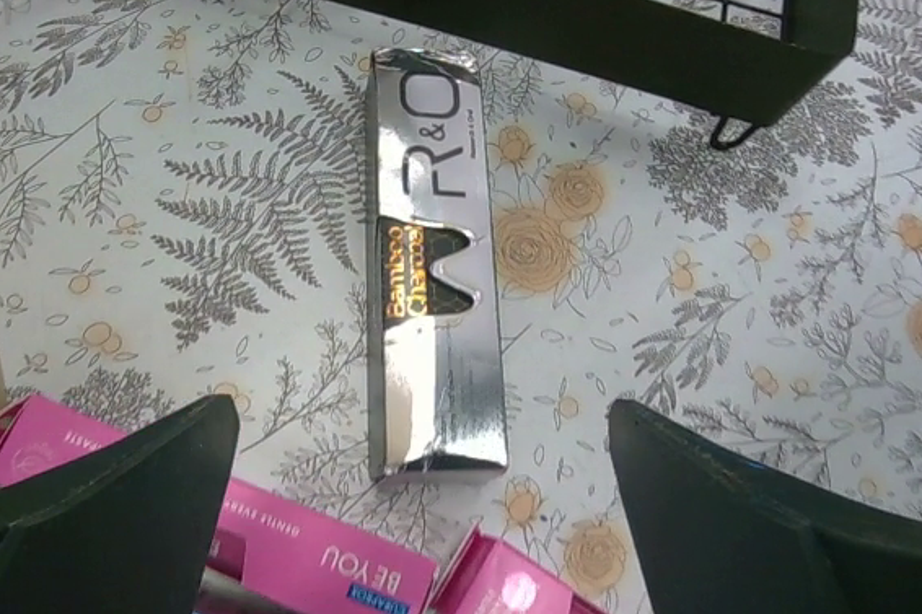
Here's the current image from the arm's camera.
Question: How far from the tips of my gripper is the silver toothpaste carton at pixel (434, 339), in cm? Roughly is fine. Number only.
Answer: 9

